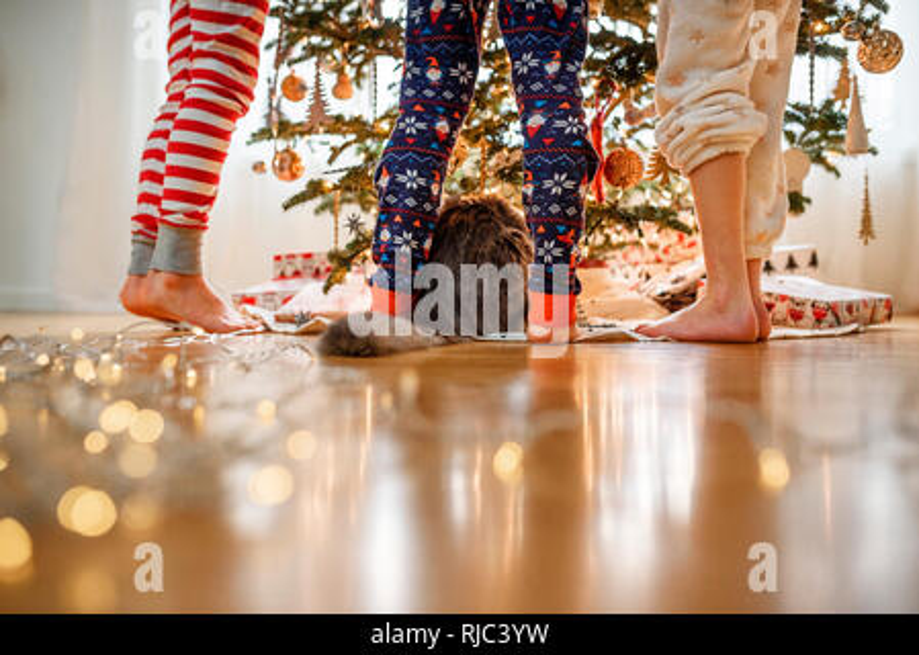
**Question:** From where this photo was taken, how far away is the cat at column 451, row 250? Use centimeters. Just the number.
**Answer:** 125.7

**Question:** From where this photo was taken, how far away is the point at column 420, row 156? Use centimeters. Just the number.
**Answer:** 116.1

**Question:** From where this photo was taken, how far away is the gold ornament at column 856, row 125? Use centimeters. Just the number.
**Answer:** 179.7

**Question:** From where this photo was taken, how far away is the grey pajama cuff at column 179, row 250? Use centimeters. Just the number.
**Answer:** 134.6

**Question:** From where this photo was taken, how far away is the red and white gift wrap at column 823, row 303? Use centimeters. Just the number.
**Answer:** 177.7

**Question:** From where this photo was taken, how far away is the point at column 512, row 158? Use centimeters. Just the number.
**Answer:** 183.6

